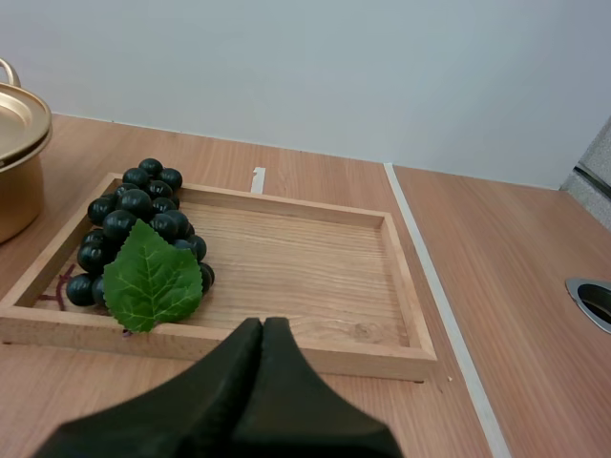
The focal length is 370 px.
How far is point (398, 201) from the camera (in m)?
0.423
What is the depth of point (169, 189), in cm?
29.4
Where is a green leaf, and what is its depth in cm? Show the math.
Pixel: (154, 277)
Edge pixels: (123, 326), (178, 249)
Size in the image = sqrt((178 - 123)^2 + (326 - 249)^2) = 95 px
True size: about 5.1 cm
Distance from the camera = focal length * true size / size in the image = 370 * 5.1 / 95 = 19.9 cm
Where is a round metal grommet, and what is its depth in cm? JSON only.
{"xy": [597, 301], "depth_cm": 34.5}
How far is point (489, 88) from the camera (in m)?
0.436
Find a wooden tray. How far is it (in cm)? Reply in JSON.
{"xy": [315, 277], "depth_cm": 29.4}
